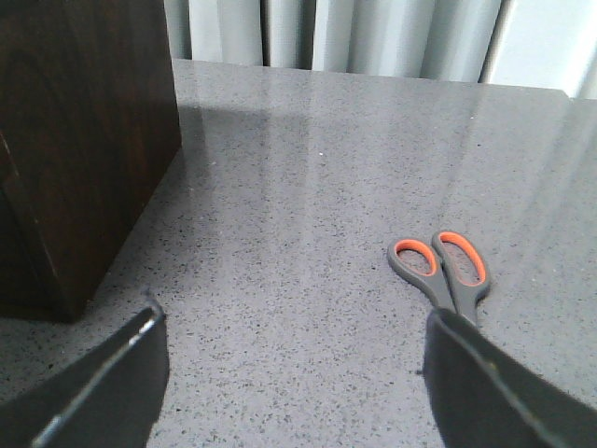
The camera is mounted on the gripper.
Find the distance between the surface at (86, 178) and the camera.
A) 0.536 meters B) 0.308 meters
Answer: B
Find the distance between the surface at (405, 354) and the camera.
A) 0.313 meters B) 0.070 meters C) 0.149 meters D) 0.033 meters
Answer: A
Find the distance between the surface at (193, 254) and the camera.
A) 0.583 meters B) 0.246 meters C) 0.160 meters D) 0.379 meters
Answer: D
